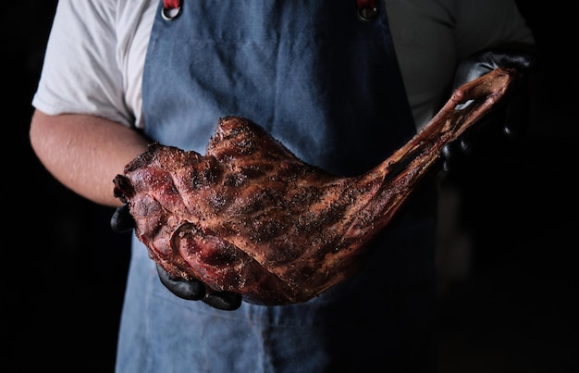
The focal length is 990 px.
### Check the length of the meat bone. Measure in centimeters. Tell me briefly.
42.8 cm end to end.

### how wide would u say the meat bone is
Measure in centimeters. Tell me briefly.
Probably around 19.1 cm.

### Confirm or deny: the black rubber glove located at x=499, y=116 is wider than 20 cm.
No

